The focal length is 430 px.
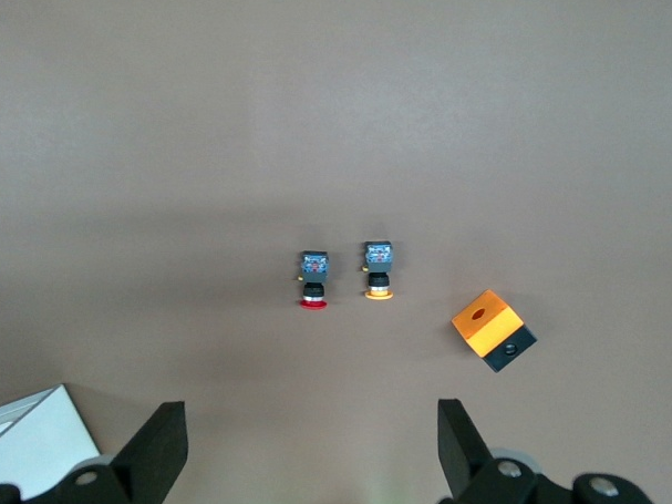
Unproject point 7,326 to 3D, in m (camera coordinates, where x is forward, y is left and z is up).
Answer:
(0.615, 0.473, -0.107)

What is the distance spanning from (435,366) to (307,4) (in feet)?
1.714

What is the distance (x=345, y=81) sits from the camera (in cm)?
54.4

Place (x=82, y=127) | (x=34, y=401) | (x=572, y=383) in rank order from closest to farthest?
(x=82, y=127) → (x=34, y=401) → (x=572, y=383)

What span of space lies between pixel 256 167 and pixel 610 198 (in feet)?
1.597

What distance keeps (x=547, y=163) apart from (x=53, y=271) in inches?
27.41

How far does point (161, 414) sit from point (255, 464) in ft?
1.991

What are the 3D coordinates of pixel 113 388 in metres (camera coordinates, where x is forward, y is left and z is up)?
(0.640, 0.333, -0.204)

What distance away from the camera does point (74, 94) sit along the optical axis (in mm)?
545

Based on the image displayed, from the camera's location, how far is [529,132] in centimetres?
56.2

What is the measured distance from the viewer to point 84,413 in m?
0.649

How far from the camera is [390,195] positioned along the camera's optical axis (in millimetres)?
580

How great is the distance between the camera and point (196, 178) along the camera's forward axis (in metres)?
0.571

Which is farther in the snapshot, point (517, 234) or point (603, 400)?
point (603, 400)

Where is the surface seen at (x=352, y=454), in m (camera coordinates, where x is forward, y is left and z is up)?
(0.675, -0.026, -0.321)

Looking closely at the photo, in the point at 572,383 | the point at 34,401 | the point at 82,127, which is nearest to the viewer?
the point at 82,127

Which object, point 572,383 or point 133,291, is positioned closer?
point 133,291

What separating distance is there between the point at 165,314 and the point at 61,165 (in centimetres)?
24.1

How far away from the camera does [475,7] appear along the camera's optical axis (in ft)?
1.721

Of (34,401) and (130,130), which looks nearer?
(130,130)

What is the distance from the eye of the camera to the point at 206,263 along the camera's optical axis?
59.9 cm

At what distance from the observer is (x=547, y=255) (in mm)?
602

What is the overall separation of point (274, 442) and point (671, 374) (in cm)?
62.2
